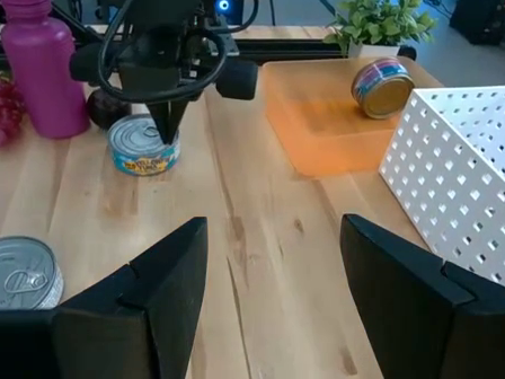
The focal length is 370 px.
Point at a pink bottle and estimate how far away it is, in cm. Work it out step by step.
Position in the image: (37, 41)
Edge pixels: (10, 65), (72, 44)
Apparent span = sqrt((72 - 10)**2 + (65 - 44)**2) = 65 px
True span ~ 7.1 cm
Depth = focal length * true span / apparent span = 370 * 7.1 / 65 = 40.4 cm
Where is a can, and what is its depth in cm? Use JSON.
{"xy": [5, 278], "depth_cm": 29.8}
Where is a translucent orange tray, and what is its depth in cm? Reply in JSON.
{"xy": [335, 141], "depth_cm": 42.6}
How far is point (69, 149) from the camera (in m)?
0.46
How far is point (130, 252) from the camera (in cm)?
35.9
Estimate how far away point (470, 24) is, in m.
3.06
